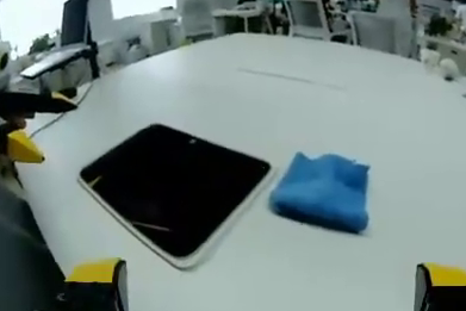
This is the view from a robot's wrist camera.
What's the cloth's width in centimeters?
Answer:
approximately 9.3 cm
